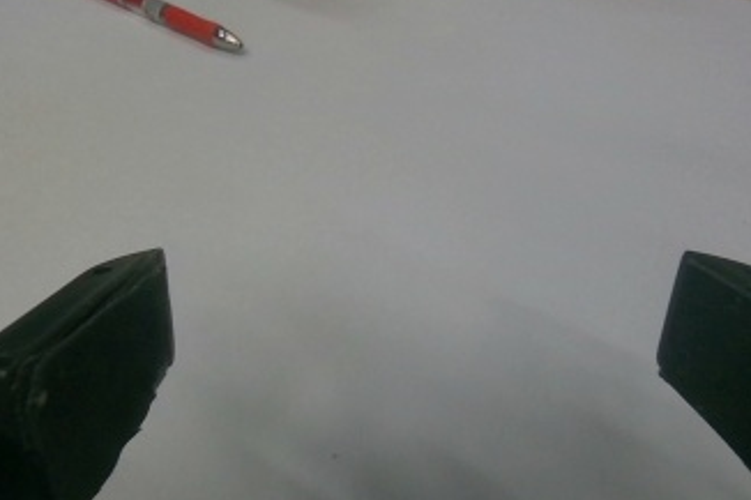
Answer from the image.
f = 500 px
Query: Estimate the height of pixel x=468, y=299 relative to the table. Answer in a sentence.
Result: Measured up from the table, pixel x=468, y=299 is at 0.0 centimetres.
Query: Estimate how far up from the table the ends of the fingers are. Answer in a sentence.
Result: The fingertips are 4.7 centimetres off the table.
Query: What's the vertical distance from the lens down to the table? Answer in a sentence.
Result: The lens's height over the table is 13.7 centimetres.
